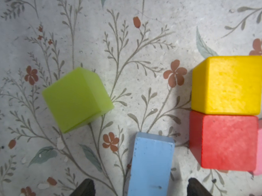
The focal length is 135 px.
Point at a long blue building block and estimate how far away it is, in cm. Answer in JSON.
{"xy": [150, 177], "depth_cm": 9.9}
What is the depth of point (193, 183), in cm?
8.6
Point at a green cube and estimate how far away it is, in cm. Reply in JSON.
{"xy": [77, 98], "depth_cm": 8.6}
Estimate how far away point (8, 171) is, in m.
0.119
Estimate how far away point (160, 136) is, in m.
0.104
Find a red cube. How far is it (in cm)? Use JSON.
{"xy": [225, 139], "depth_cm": 8.1}
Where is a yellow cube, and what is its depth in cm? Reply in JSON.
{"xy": [227, 85], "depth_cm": 7.8}
